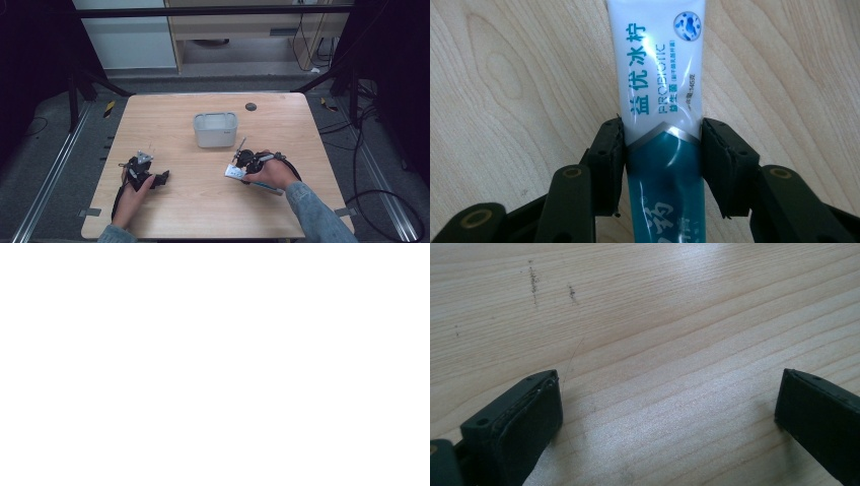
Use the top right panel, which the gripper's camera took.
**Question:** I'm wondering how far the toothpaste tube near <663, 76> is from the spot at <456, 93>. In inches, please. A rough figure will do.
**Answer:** 4

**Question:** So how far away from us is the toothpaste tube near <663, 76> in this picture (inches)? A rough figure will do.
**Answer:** 3

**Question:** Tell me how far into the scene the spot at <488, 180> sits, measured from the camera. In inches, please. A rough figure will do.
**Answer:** 4

